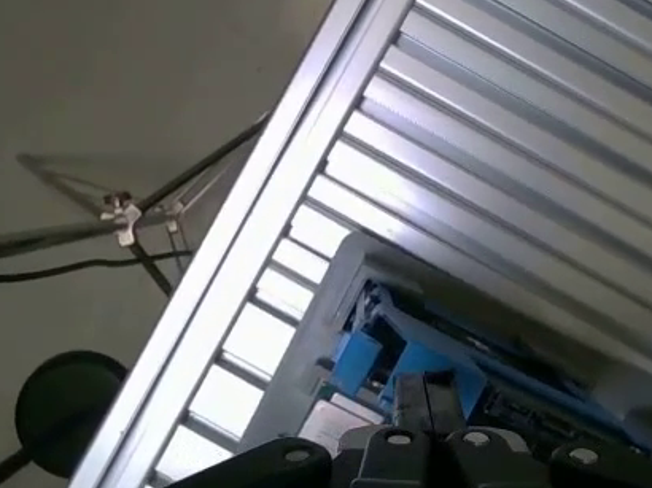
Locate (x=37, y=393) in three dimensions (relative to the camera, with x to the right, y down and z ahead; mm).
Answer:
(-527, 272, 1205)

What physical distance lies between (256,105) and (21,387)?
695 mm

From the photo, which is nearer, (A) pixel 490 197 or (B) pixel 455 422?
(B) pixel 455 422

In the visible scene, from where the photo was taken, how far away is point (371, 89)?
34.4cm

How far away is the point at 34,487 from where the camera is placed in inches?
49.54

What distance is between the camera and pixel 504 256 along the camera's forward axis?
1.122ft

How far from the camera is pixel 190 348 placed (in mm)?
359

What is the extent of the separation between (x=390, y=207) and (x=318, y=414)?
4.59 inches

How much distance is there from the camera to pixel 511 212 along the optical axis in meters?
0.340

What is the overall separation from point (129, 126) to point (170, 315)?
0.911 metres

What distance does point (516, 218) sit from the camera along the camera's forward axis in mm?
340

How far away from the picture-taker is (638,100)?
33.0 cm

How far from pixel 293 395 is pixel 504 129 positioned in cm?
18.5

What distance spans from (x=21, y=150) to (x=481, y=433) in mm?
1267

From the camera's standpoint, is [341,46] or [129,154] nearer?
[341,46]

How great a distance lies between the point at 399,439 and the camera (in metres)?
0.115

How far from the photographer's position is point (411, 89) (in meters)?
0.342

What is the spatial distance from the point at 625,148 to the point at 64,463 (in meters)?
1.170

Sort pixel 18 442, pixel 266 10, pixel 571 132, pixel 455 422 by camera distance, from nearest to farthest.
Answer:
pixel 455 422 → pixel 571 132 → pixel 266 10 → pixel 18 442

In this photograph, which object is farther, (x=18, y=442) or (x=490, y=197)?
(x=18, y=442)

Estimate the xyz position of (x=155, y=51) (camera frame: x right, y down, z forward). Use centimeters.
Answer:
(-31.6, -35.8, 117.3)

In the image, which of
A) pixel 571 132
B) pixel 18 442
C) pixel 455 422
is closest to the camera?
pixel 455 422

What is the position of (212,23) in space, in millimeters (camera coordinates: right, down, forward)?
(-209, -409, 1159)
